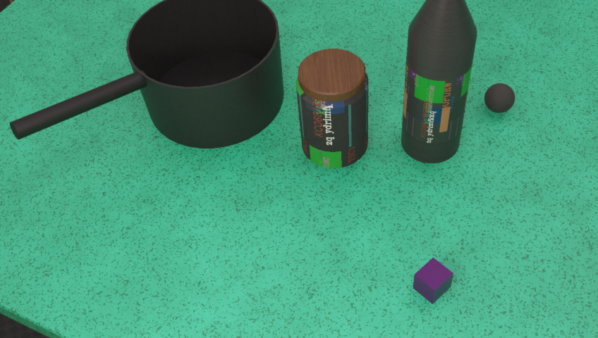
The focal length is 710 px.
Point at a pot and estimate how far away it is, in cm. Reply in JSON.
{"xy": [192, 60], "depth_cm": 106.7}
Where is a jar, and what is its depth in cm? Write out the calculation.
Position in the image: (333, 107)
Endpoints: (332, 48), (332, 167)
Size in pixels = 167 - 48 = 119 px
Physical size ≈ 15.2 cm
Depth = focal length * physical size / size in pixels = 710 * 15.2 / 119 = 90.7 cm
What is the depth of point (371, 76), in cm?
102.5
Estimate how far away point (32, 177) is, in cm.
94.5
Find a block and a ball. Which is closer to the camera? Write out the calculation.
Block: at (432, 280), depth ≈ 77.3 cm
Ball: at (499, 98), depth ≈ 93.4 cm
Compare the depths: 77.3 < 93.4
Closer: block
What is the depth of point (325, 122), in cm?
84.9
